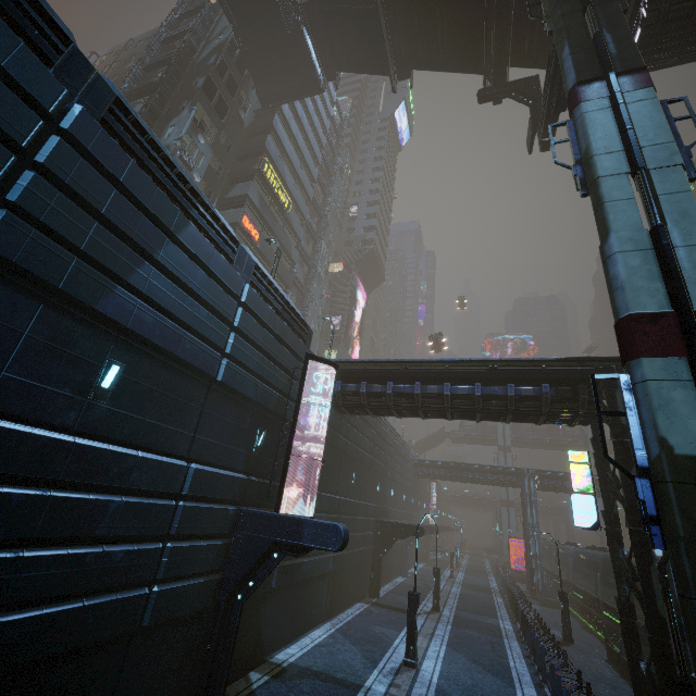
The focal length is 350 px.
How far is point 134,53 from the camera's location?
1339 inches

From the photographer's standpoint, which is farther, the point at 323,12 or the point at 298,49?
the point at 298,49

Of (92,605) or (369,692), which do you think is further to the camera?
(369,692)

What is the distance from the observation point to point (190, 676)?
9.48m

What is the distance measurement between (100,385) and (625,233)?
505 inches

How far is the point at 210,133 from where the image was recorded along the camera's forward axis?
26484 millimetres

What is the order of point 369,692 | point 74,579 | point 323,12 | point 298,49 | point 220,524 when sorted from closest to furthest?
point 74,579 → point 220,524 → point 369,692 → point 323,12 → point 298,49

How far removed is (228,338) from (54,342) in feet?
15.8

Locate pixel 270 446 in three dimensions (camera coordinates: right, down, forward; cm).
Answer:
(-299, 378, 1338)

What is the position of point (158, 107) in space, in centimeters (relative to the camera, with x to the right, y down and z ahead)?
(-1289, -1636, 2364)

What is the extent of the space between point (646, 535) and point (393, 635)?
1246 cm

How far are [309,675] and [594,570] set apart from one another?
79.6 ft

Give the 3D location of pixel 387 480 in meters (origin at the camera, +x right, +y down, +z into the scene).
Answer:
(3.57, 11.87, 31.27)

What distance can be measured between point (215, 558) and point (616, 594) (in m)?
26.3

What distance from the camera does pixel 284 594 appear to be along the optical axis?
1416 cm

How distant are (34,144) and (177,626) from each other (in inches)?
447

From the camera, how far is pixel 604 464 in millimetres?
14969

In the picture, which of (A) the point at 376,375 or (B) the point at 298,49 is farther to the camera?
(B) the point at 298,49

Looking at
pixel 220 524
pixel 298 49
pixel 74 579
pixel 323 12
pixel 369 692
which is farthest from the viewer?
pixel 298 49

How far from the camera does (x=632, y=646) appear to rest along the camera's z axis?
12492 millimetres

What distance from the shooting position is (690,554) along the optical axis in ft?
19.6

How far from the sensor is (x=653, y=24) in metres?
16.6

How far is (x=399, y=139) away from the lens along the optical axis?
78125 millimetres
